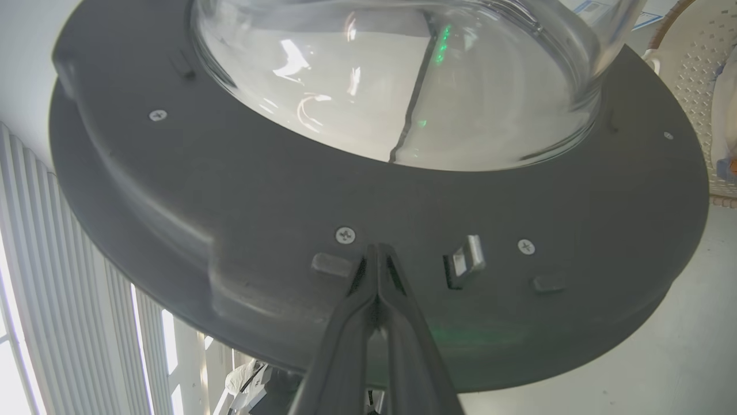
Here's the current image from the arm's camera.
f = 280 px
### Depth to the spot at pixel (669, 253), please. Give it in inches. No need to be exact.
The spot at pixel (669, 253) sits about 5 inches away.

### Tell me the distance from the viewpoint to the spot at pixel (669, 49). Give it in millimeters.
Somewhere near 317 millimeters.

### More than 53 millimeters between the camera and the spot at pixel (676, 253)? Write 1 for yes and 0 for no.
1

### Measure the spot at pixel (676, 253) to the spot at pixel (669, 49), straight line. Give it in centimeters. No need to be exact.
Roughly 36 centimeters in a straight line.

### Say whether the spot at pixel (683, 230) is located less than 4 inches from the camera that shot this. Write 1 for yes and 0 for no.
0

